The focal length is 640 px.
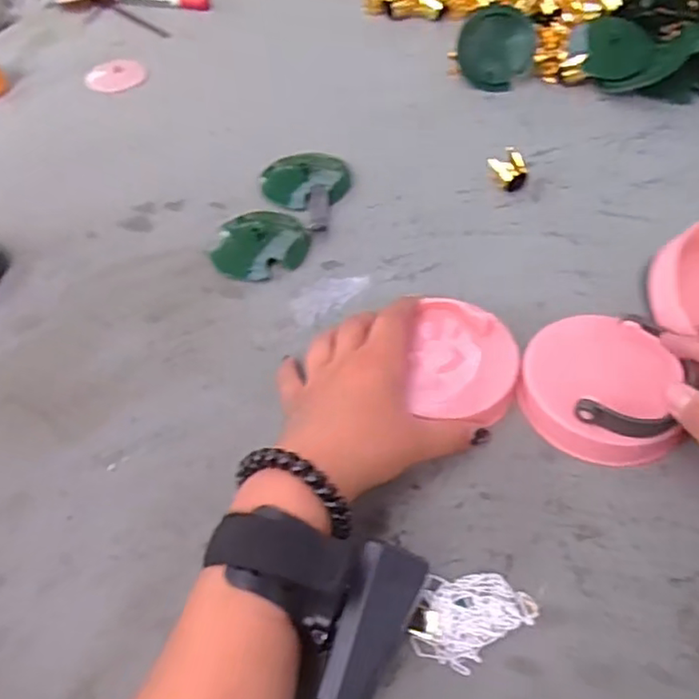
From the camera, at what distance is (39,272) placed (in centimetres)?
48.3

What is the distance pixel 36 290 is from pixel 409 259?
27.9 centimetres

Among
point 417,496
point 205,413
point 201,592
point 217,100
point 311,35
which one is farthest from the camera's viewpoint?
point 311,35

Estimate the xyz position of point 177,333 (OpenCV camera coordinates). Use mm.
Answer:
(-119, -11, 442)

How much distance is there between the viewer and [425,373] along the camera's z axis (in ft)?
1.243

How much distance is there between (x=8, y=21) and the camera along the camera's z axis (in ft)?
2.413

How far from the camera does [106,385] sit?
0.421 meters

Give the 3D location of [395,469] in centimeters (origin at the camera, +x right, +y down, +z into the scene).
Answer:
(2.3, 6.1, 32.3)

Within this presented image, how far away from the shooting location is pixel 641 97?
1.939 feet

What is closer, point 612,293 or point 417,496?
point 417,496

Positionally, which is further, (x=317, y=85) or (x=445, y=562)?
(x=317, y=85)

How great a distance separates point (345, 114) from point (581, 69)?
0.224 metres

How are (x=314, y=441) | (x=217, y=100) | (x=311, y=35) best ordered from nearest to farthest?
(x=314, y=441), (x=217, y=100), (x=311, y=35)

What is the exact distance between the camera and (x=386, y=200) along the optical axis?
0.526m

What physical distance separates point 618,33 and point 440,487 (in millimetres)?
484

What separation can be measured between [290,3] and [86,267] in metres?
0.440

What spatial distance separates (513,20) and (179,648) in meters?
0.579

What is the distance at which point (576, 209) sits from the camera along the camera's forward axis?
501 mm

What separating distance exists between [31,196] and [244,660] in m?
0.436

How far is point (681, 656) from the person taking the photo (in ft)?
0.961

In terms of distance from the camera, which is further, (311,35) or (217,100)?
(311,35)

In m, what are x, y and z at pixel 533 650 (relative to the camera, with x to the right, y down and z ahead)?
(0.085, 0.140, 0.298)

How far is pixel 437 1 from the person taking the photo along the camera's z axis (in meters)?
0.706
